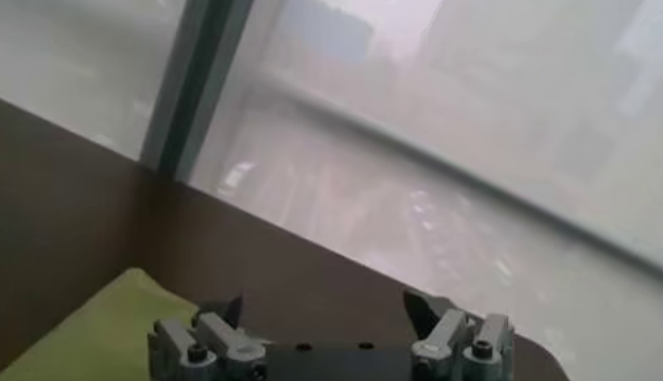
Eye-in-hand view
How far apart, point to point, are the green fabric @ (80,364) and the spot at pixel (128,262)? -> 129 mm
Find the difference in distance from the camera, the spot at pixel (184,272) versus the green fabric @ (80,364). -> 141 mm
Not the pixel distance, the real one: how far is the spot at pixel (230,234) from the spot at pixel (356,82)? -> 334 mm
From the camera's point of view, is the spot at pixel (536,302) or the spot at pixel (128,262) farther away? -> The spot at pixel (536,302)
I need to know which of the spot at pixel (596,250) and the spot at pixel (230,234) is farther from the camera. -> The spot at pixel (596,250)
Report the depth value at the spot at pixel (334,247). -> 770 mm
